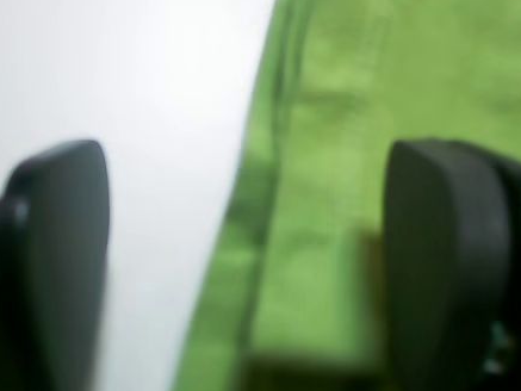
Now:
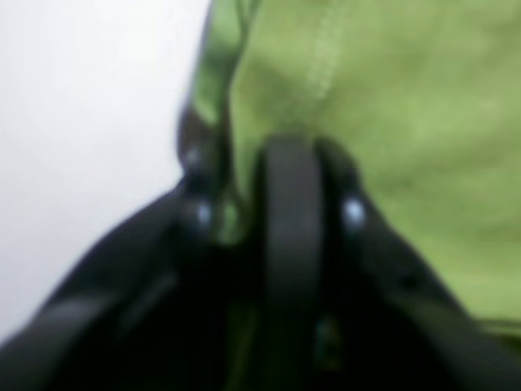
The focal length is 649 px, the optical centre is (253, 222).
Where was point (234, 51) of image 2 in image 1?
[271, 170]
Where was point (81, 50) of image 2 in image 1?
[144, 180]
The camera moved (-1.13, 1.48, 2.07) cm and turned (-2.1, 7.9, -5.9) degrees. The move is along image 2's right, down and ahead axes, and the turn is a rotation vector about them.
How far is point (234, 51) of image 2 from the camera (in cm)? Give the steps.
Same point in image 1: (271, 170)
Lens distortion: small
Corrected for the turn = (271, 170) rotated by (2.1, -7.9, 5.9) degrees = (188, 143)
Shift in y = 143 − 51 = 92 px
Pixels from centre = 143 − 222 = -79 px
Depth = (focal length × move down − pixels from centre × move ahead) / shift = (649 × 1.48 − (-79) × 2.07) / 92 = (960.52 − (-163.53)) / 92 = 1124.05 / 92 = 12.2 cm
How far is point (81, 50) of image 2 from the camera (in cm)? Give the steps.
Same point in image 1: (144, 180)
Lens distortion: small
Corrected for the turn = (144, 180) rotated by (2.1, -7.9, 5.9) degrees = (55, 138)
Shift in y = 138 − 50 = 88 px
Pixels from centre = 138 − 222 = -84 px
Depth = (focal length × move down − pixels from centre × move ahead) / shift = (649 × 1.48 − (-84) × 2.07) / 88 = (960.52 − (-173.88)) / 88 = 1134.4 / 88 = 12.9 cm
